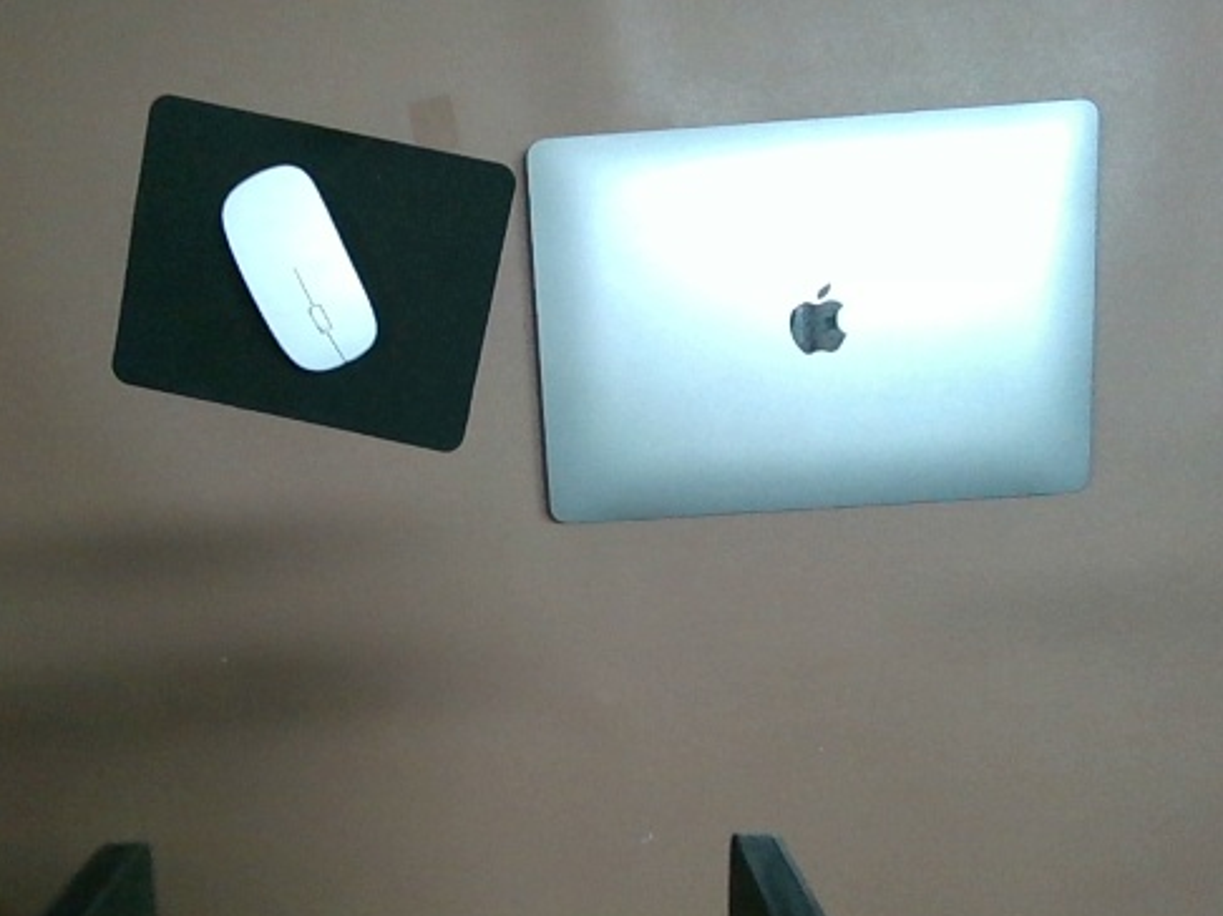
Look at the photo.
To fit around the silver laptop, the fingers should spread 0.206 m.
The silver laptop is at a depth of 0.529 m.
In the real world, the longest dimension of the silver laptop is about 0.298 m.
